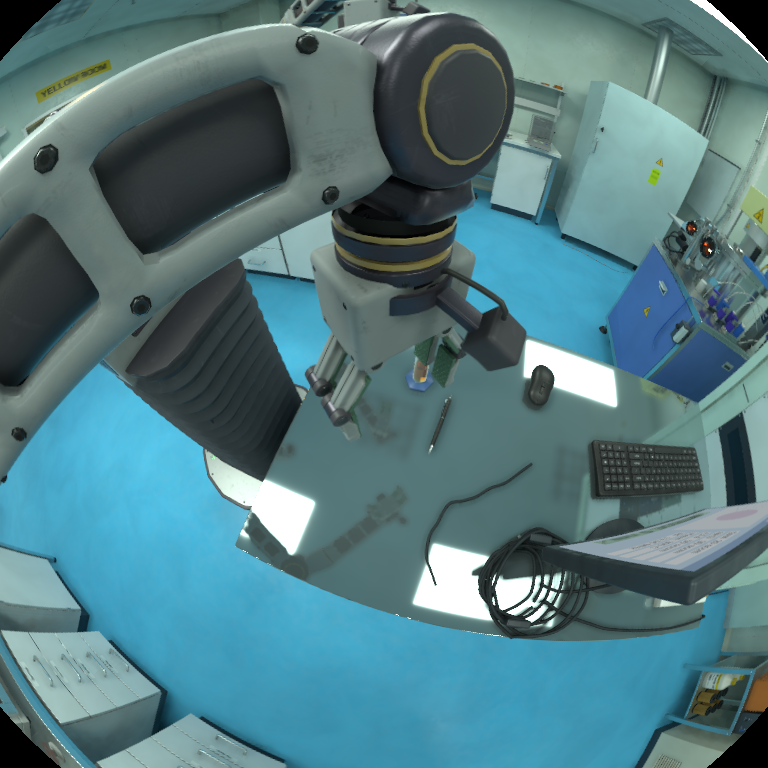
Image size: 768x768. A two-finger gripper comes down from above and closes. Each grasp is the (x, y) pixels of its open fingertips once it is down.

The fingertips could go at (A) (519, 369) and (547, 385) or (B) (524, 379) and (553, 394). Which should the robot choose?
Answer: B

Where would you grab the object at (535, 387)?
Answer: [[525, 382], [553, 393]]

